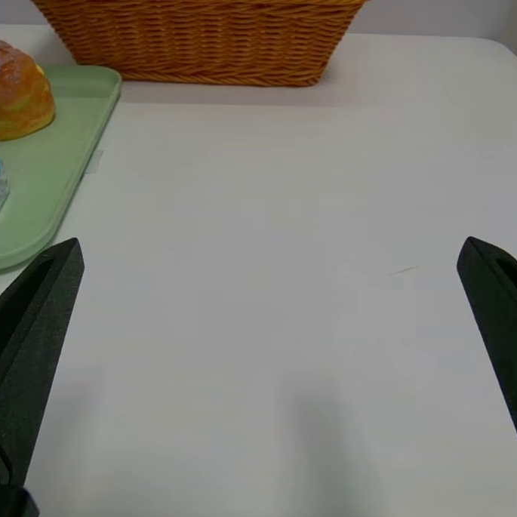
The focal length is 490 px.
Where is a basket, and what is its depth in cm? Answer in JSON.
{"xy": [217, 42], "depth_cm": 41.2}
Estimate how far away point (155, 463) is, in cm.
19.0
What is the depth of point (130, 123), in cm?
39.2
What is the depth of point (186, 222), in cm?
30.1
